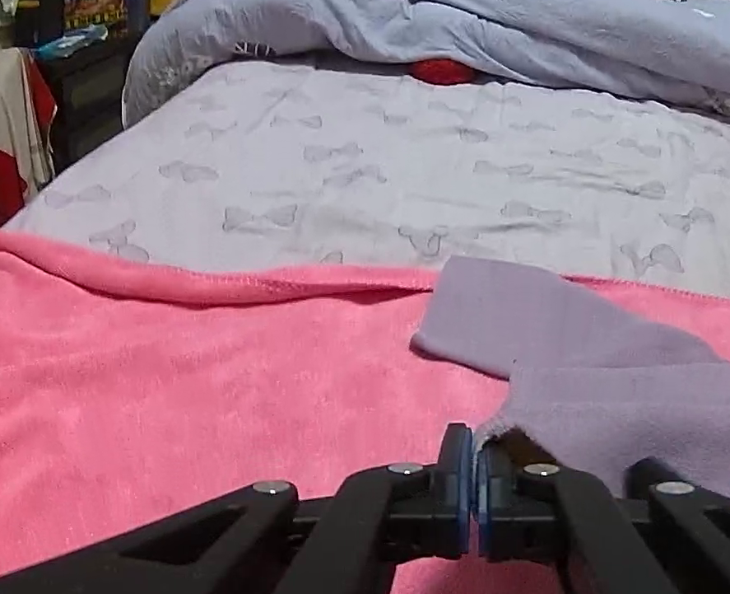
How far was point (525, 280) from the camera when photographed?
0.333m

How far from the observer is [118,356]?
10.86 inches

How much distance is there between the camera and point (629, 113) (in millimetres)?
705

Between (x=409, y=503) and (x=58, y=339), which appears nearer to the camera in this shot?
(x=409, y=503)

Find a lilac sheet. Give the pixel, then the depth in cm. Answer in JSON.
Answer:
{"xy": [519, 173], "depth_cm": 50.5}

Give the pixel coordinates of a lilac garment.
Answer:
[684,420]

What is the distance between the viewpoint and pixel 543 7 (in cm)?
73.5

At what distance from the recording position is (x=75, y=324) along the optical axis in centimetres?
29.5

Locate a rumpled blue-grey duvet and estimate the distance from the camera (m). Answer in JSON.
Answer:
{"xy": [643, 33], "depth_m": 0.718}

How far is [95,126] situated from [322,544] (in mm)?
1766

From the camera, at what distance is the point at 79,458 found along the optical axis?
0.223m

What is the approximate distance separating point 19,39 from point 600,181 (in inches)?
56.99

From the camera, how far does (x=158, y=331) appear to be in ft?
0.970

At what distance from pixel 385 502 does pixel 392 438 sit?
0.489 feet

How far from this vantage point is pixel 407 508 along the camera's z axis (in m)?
0.099

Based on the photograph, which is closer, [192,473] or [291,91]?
[192,473]

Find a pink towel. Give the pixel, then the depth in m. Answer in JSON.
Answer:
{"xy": [108, 379], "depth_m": 0.263}

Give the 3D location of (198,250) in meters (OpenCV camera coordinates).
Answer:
(-0.103, -0.028, 0.369)

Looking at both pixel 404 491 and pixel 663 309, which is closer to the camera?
pixel 404 491

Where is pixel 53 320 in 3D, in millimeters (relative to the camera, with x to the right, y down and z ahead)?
(-165, 12, 294)

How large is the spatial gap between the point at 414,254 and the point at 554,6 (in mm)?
559
